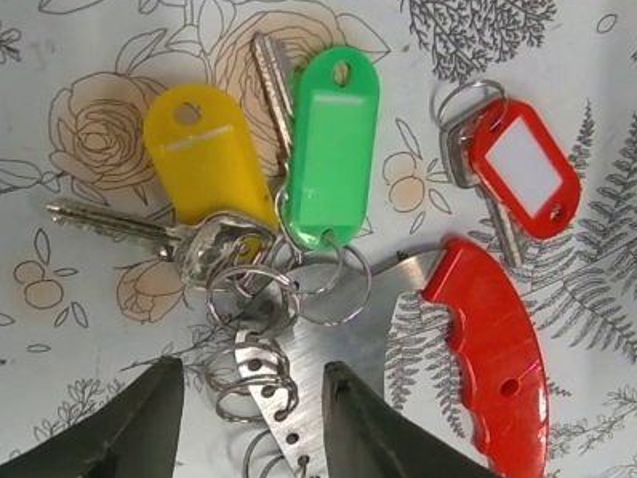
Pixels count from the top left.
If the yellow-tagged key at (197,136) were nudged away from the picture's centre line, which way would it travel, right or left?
left
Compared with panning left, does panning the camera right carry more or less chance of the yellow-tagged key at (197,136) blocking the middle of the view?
less
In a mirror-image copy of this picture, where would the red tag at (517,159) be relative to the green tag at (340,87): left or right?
left
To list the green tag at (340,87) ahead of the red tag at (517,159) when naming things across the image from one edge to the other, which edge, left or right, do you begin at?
left
